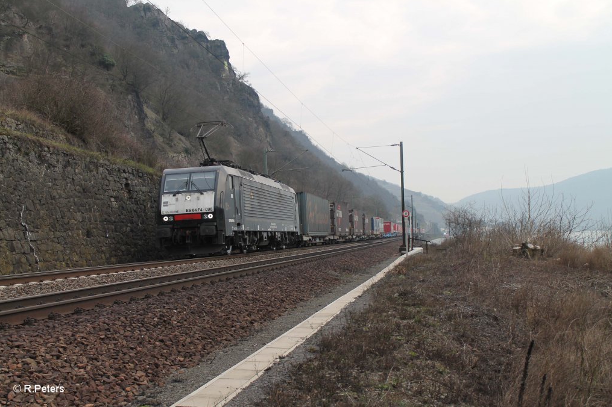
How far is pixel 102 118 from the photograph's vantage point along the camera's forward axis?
21.3 metres

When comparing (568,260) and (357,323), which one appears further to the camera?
(568,260)

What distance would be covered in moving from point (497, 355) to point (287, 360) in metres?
2.36

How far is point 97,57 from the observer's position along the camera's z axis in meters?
41.9

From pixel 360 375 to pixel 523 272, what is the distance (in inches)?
340

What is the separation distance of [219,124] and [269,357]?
638 inches

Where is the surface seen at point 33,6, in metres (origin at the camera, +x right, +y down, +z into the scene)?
(-20.71, -14.96, 37.34)

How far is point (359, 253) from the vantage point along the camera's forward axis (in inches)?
1035

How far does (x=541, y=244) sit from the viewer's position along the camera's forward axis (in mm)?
16669

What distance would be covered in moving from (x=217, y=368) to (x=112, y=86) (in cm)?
4097

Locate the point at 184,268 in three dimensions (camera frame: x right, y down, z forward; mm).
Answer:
(-3594, 1931, 14505)

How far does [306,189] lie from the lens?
77872 mm

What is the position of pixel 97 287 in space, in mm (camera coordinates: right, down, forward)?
(-3970, 1601, 9356)

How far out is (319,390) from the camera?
4549 millimetres

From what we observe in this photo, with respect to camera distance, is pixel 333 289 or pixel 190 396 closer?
pixel 190 396

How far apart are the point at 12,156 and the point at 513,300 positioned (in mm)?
14179

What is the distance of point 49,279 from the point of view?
11.5 meters

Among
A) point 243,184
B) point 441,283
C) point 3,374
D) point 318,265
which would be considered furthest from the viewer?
point 243,184

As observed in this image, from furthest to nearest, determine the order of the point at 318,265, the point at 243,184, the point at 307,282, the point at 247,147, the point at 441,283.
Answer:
the point at 247,147, the point at 243,184, the point at 318,265, the point at 307,282, the point at 441,283

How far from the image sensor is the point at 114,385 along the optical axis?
16.1 ft

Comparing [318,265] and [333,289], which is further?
[318,265]

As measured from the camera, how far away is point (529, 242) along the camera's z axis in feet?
55.9

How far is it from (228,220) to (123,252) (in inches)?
179
